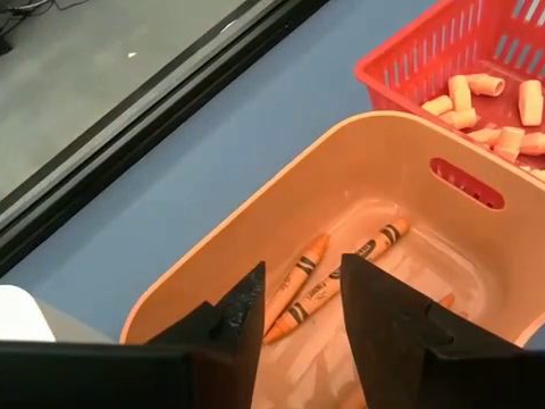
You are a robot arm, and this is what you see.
I need to know which of the orange bin seen at 529,227 and the spot at 361,198 is farther from the camera. The spot at 361,198.
Which has the larger depth value, the spot at 505,193 or the spot at 413,176? The spot at 413,176.
Looking at this photo, is the spot at 108,258 or the spot at 227,43 farther from where the picture was taken? The spot at 227,43.
Compare the spot at 527,25 with the spot at 131,81: which one is closer to the camera? The spot at 527,25.
How far off is the orange bin seen at 529,227 from the spot at 131,81 (cm)? Round it. About 174 cm.
